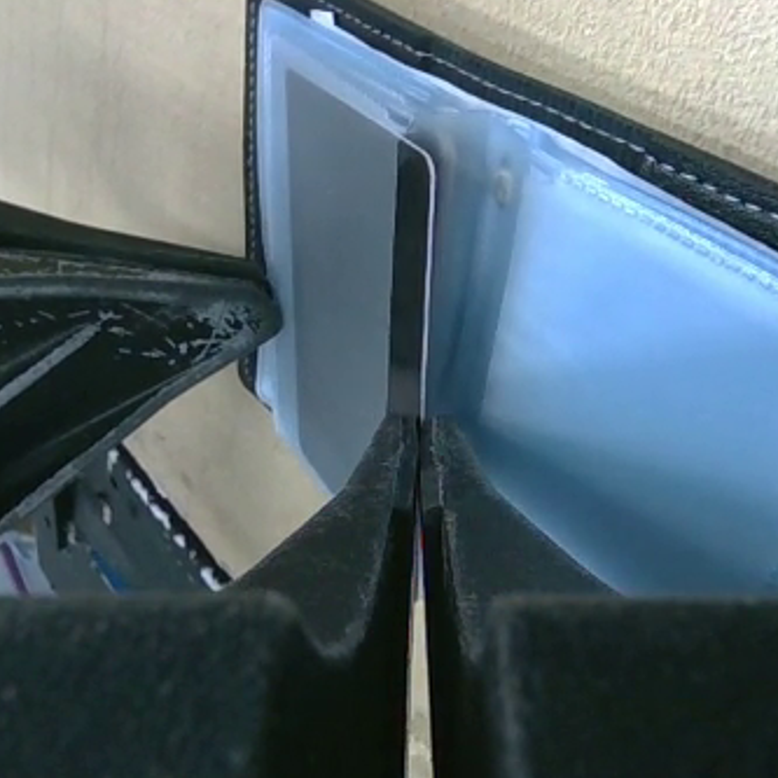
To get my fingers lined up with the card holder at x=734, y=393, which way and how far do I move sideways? From here, 1.5 in to the right.
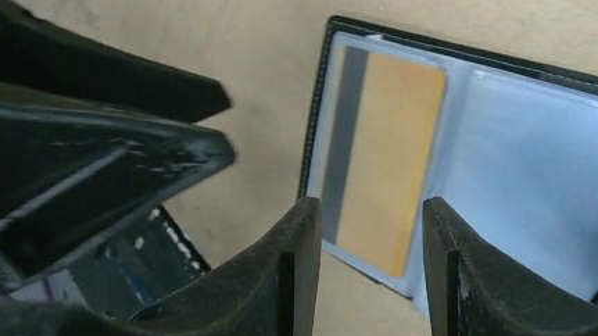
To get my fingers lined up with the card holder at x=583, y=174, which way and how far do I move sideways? From here, 2.6 in to the right.
